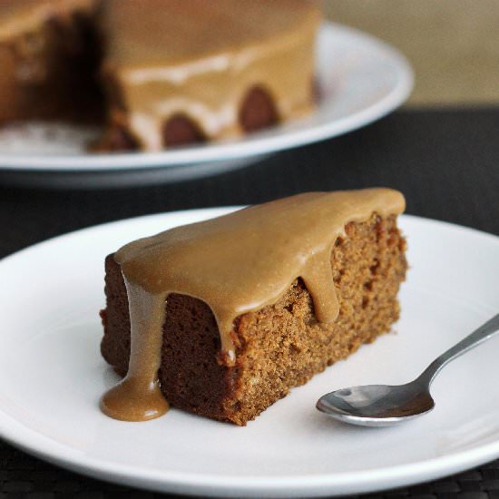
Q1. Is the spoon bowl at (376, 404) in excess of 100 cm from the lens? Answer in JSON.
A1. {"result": false}

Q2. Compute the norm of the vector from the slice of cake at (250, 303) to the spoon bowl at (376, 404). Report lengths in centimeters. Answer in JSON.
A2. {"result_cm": 5.3}

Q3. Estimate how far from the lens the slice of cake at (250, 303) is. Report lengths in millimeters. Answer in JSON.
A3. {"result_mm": 450}

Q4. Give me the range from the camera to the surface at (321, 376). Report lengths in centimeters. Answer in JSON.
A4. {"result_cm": 49.9}

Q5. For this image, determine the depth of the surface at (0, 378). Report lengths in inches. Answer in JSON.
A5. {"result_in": 18.6}

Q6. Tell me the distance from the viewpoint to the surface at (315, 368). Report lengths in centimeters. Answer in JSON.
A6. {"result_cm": 49.8}

